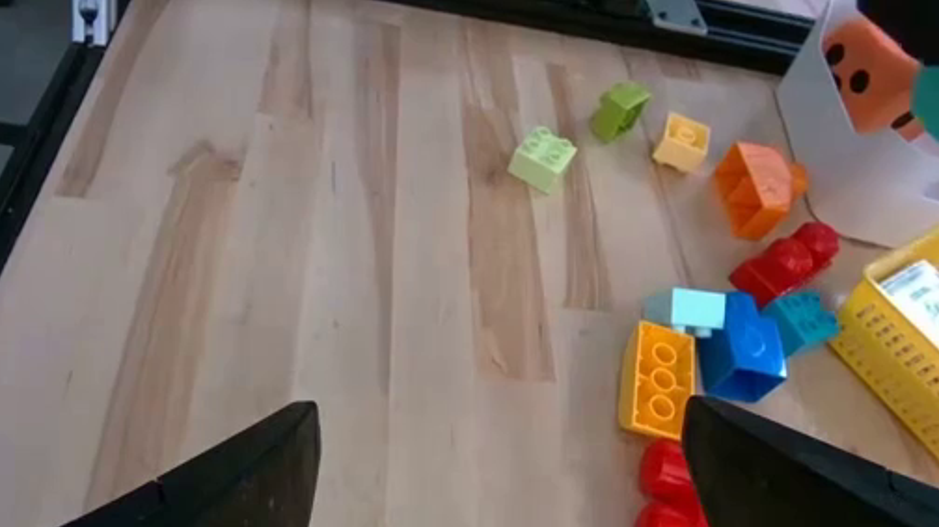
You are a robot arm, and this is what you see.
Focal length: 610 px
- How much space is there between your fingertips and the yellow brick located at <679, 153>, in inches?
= 14.7
